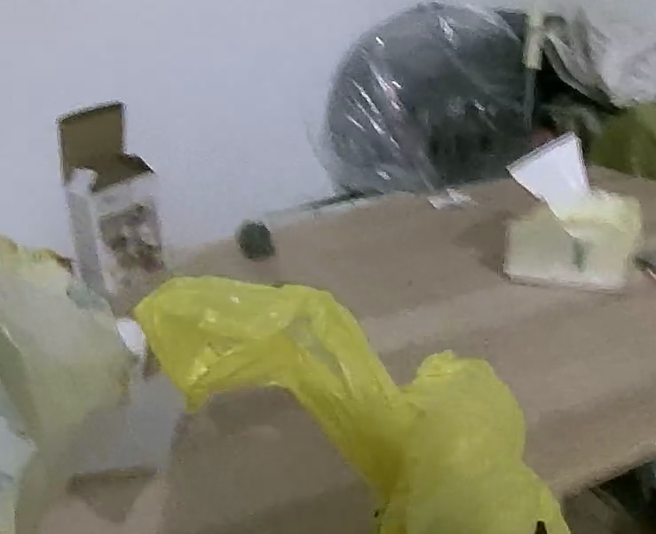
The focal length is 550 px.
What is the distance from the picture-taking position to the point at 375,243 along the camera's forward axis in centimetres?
58.9

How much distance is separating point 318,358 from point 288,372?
1.0 cm

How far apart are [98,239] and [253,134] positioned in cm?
45.0

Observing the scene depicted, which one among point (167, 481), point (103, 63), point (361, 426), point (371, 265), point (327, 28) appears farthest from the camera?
point (327, 28)

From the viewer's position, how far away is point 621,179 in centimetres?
70.5

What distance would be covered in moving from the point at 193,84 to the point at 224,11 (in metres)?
0.143

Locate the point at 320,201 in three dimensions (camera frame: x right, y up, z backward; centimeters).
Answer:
(-1.7, 12.8, -106.2)

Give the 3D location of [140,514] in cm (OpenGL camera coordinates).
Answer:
(-10.3, -11.7, -24.7)

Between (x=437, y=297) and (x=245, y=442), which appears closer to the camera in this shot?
(x=245, y=442)

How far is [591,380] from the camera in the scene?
266 millimetres

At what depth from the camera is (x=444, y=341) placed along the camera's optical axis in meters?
0.345

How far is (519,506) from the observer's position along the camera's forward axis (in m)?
0.092

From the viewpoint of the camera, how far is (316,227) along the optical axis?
2.303 ft

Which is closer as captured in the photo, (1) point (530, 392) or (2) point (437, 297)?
(1) point (530, 392)

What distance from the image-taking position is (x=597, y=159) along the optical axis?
815 mm

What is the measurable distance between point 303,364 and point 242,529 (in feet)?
0.433

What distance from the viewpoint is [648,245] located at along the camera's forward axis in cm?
43.2

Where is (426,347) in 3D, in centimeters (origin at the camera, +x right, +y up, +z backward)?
(6.3, -5.2, -34.2)

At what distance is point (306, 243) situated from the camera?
2.113 ft

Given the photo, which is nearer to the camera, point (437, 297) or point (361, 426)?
point (361, 426)

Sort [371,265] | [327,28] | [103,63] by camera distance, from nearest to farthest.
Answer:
[371,265]
[103,63]
[327,28]

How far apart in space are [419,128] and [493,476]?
87.1 centimetres

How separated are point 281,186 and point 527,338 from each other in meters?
0.762
